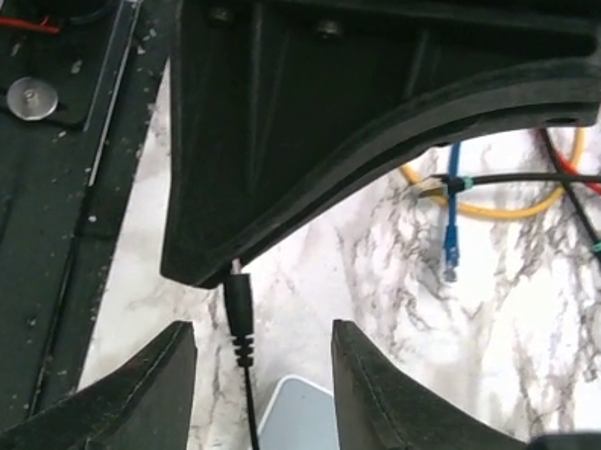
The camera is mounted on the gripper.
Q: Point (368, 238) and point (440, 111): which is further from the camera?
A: That would be point (368, 238).
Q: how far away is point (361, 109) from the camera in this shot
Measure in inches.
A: Roughly 5.7in from the viewpoint.
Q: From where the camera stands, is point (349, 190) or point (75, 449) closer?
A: Point (75, 449) is closer.
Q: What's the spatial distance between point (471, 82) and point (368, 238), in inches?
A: That's roughly 11.8in.
